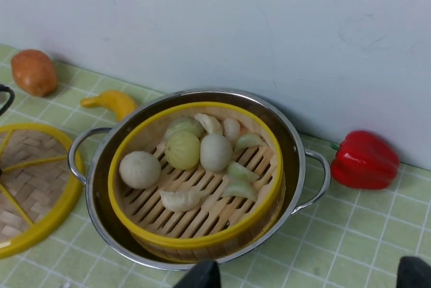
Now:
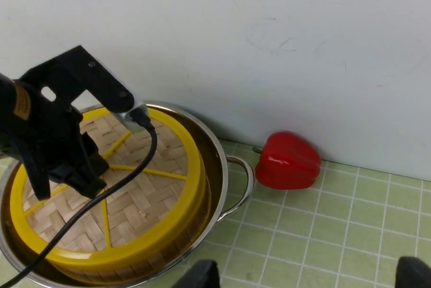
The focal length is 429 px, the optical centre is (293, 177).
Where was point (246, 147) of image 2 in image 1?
[324, 143]
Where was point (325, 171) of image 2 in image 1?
[403, 174]
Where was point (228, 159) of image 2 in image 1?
[306, 154]
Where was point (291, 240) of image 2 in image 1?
[361, 241]
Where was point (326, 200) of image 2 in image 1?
[401, 204]
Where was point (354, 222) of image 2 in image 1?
[429, 229]
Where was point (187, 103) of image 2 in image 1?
[270, 95]
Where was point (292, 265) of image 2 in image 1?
[361, 266]
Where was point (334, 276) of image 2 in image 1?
hidden
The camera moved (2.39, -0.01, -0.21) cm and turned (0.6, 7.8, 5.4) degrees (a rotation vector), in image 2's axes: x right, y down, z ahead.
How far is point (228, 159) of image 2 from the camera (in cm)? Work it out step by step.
In image 1: (306, 154)
Lens distortion: small
Corrected for the turn = (306, 154) rotated by (-0.6, -7.8, -5.4) degrees = (245, 160)
Shift in x = 245 - 228 = 17 px
Pixels from centre = 245 - 293 = -48 px
Depth = (focal length * move right - pixels from centre * move ahead) / shift = (429 * 2.39 - (-48) * (-0.21)) / 17 = (1025.31 - 10.08) / 17 = 1015.23 / 17 = 59.7 cm
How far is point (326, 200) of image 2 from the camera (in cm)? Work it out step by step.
In image 1: (401, 204)
Lens distortion: small
Corrected for the turn = (401, 204) rotated by (-0.6, -7.8, -5.4) degrees = (343, 200)
Shift in x = 343 - 326 = 17 px
Pixels from centre = 343 - 293 = 50 px
Depth = (focal length * move right - pixels from centre * move ahead) / shift = (429 * 2.39 - 50 * (-0.21)) / 17 = (1025.31 - (-10.5)) / 17 = 1035.81 / 17 = 60.9 cm
